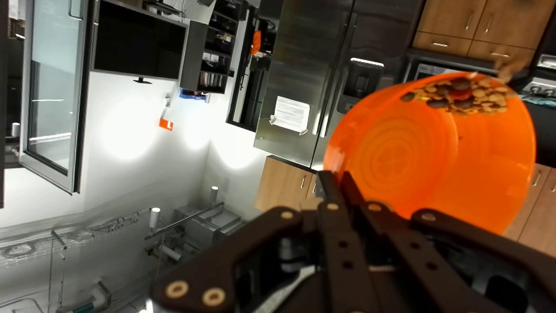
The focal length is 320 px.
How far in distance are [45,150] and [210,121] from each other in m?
2.170

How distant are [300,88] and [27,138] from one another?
2.632 metres

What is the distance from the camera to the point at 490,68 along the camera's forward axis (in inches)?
74.64

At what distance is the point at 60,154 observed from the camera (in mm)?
2980

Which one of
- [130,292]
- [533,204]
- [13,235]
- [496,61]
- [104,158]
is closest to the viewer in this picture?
[496,61]

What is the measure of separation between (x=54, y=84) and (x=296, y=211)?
3.477m

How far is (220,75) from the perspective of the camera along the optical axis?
439.6 centimetres

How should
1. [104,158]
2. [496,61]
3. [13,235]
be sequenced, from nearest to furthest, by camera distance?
[496,61]
[13,235]
[104,158]

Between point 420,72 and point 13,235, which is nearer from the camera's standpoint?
point 420,72

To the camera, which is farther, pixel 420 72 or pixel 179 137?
pixel 179 137

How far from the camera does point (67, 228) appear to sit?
3384 mm

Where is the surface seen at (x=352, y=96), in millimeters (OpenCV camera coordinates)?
(518, -420, 2235)

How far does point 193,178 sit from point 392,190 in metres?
4.915

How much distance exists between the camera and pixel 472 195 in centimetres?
21.1

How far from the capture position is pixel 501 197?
0.199 metres

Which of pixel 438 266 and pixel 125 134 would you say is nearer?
pixel 438 266

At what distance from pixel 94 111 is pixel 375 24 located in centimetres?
273.3

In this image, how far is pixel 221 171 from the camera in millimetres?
5019

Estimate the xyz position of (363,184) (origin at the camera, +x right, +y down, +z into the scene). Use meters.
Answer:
(0.058, 0.019, 0.218)

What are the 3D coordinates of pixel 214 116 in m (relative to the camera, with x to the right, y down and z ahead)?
(-0.986, -0.615, 4.920)

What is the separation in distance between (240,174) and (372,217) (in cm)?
478.4

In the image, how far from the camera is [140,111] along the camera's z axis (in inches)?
144.78

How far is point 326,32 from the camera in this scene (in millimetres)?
2306
